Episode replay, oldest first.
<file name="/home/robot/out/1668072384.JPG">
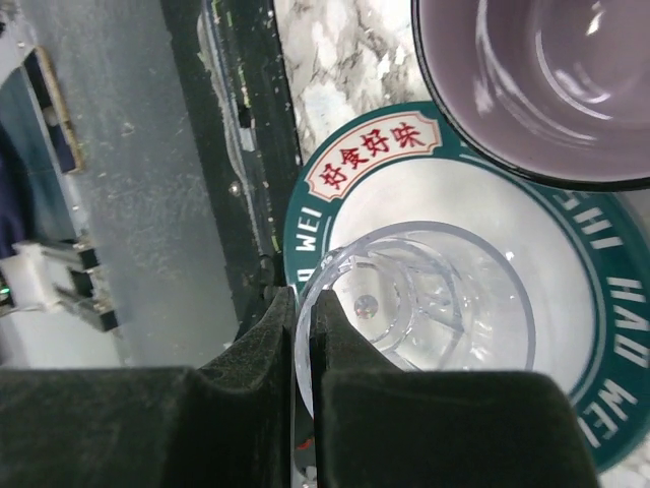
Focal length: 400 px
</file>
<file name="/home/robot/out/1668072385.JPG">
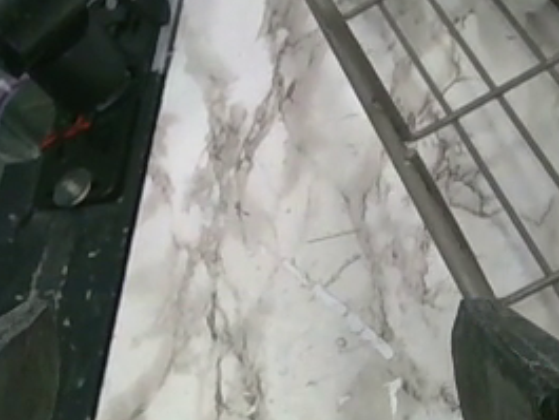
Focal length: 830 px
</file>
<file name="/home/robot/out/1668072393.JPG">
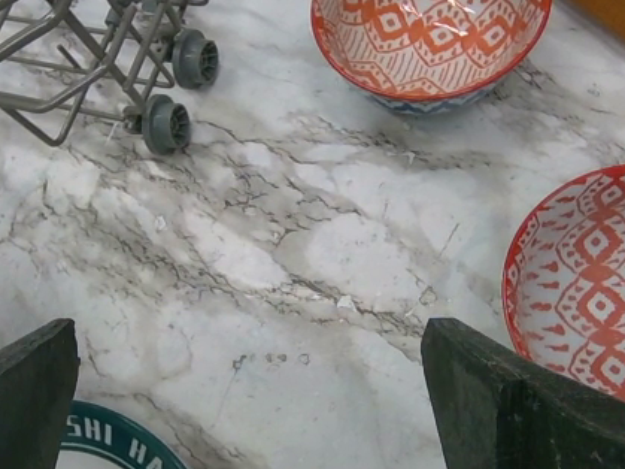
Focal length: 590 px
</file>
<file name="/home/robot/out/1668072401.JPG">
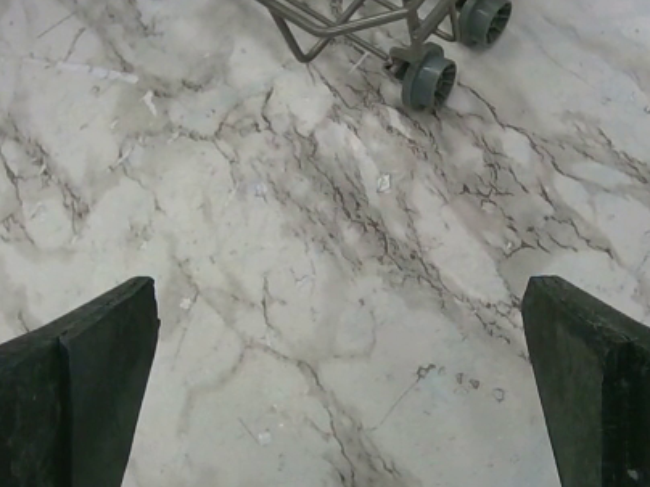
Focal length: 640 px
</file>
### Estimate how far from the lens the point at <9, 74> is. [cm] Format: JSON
{"result_cm": 42.3}

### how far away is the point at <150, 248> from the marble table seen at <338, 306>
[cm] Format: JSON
{"result_cm": 11.4}

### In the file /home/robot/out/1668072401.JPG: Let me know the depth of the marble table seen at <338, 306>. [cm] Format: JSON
{"result_cm": 32.4}

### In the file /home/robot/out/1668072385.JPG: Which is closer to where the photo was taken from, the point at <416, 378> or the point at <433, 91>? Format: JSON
{"result": "point at <416, 378>"}

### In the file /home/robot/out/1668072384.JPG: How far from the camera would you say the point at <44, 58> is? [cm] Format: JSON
{"result_cm": 53.6}

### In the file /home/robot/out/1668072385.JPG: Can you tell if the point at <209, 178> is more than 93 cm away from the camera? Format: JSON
{"result": false}

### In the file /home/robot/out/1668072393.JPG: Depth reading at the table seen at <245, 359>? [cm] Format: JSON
{"result_cm": 31.5}

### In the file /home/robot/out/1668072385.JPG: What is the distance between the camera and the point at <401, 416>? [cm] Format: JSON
{"result_cm": 39.3}

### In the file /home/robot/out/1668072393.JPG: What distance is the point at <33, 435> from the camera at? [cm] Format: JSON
{"result_cm": 11.5}

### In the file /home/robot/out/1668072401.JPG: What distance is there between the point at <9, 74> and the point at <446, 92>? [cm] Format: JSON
{"result_cm": 28.9}

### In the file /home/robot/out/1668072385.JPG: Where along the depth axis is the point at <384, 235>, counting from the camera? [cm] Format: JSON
{"result_cm": 45.0}

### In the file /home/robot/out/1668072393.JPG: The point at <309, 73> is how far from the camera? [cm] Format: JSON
{"result_cm": 36.9}

